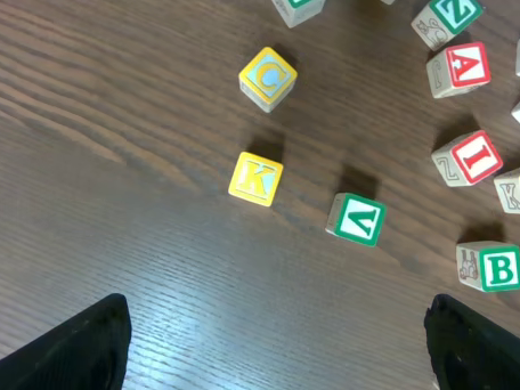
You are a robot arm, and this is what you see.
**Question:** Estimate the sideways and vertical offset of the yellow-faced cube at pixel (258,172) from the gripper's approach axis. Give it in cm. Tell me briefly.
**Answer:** Go 1.1cm to the left and 3.0cm down.

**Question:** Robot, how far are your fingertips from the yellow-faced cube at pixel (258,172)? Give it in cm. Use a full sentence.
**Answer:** The straight-line distance between the gripper tips and the yellow-faced cube at pixel (258,172) is 15.9cm.

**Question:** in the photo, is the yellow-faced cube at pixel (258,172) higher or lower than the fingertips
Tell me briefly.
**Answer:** In the photo, the yellow-faced cube at pixel (258,172) appears higher than the fingertips.

